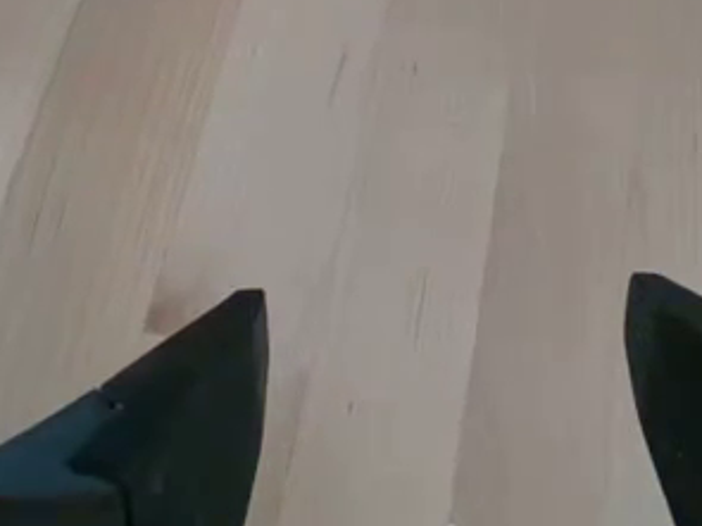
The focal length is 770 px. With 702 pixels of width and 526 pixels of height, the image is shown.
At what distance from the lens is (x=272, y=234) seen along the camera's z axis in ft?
0.716

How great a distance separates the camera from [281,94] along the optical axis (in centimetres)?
22.9

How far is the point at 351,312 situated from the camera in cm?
21.8

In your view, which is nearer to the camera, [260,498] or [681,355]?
[681,355]

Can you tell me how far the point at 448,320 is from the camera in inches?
8.81

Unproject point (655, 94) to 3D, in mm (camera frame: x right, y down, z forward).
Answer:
(106, -59, 260)

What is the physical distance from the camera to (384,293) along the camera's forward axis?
8.71 inches

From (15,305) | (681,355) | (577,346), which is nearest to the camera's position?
(681,355)

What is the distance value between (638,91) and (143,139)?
0.165 m

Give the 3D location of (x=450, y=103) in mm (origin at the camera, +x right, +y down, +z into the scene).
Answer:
(32, -51, 241)

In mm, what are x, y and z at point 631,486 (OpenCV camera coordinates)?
(81, 64, 224)

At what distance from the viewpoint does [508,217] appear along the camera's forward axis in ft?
0.775

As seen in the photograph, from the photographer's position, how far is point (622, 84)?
0.848 ft

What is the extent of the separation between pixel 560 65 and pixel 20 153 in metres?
0.171

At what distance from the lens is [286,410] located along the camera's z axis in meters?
0.208

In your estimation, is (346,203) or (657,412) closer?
(657,412)

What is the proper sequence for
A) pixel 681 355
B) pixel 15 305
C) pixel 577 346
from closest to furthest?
pixel 681 355 → pixel 15 305 → pixel 577 346

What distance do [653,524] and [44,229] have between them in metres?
0.188

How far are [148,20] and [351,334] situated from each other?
0.110 m

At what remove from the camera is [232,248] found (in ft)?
0.704

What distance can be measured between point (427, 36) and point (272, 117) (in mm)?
60

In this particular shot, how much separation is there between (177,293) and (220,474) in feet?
0.436

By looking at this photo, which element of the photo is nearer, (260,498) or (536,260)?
(260,498)
